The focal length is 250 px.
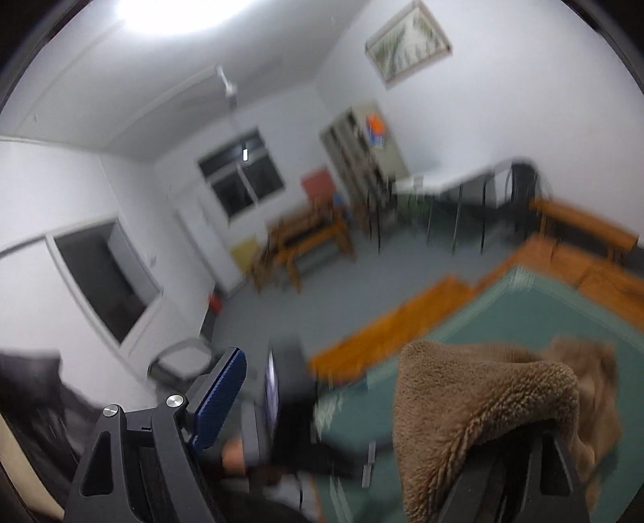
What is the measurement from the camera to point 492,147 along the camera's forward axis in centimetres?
165.4

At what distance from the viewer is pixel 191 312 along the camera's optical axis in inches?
118.31

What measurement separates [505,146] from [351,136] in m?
2.208

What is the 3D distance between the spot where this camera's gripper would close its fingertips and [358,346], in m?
1.055

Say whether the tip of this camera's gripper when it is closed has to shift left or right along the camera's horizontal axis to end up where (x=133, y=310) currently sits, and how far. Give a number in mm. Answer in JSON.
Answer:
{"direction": "left", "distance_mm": 1921}

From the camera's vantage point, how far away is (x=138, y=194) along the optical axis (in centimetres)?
261.0

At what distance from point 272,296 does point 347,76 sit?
134.44 inches

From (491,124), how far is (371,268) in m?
1.978

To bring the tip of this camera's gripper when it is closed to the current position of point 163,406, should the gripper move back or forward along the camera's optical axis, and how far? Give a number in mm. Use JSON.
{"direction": "back", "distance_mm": 65}

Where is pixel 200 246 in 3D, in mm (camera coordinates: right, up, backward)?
(-2264, 665, -4059)

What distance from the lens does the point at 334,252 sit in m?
3.622

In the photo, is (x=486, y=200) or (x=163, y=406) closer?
(x=163, y=406)

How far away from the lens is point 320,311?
8.019 feet

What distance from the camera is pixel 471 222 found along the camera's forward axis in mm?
2429

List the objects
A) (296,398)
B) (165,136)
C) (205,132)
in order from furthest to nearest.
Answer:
1. (205,132)
2. (165,136)
3. (296,398)

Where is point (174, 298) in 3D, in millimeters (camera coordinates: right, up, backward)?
(-1917, -191, -2718)

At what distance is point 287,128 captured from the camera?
12.201 ft

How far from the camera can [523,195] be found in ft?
4.858

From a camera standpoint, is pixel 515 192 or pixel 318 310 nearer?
pixel 515 192

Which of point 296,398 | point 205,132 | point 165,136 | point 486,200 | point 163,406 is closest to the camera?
point 163,406

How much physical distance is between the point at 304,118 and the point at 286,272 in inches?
109.65

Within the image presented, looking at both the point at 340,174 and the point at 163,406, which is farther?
the point at 340,174

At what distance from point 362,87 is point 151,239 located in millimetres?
3532

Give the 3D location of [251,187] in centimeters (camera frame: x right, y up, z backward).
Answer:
(-129.3, 167.9, -397.1)

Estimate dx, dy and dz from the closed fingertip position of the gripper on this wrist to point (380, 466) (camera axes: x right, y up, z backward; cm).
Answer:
(9.9, -30.2, -23.0)

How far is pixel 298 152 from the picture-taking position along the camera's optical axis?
3929mm

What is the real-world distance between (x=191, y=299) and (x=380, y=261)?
260.7 centimetres
